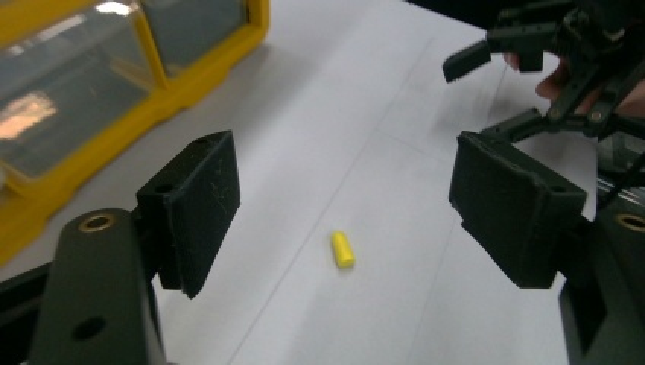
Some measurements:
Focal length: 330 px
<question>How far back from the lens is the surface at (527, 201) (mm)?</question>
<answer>79 mm</answer>
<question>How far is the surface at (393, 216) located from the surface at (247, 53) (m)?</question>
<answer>0.227 m</answer>
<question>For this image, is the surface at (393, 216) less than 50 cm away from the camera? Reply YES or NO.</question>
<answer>YES</answer>
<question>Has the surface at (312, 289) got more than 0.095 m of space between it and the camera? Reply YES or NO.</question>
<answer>YES</answer>
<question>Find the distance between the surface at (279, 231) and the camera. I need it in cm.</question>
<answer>23.7 cm</answer>
